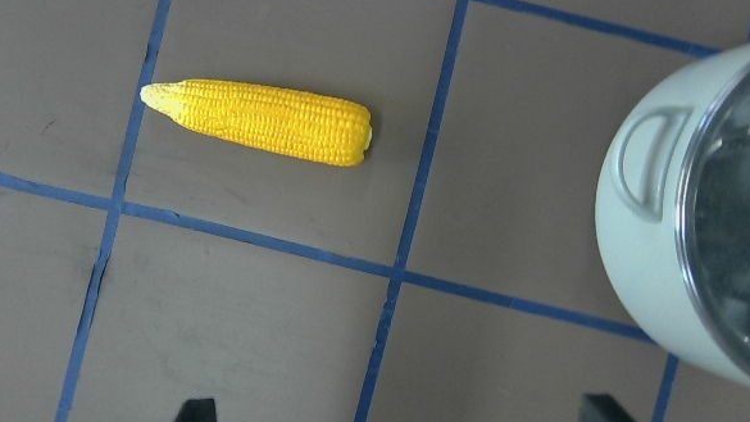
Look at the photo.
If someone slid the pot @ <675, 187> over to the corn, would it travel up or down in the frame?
Up.
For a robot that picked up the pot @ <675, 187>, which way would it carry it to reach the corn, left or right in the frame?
Left.
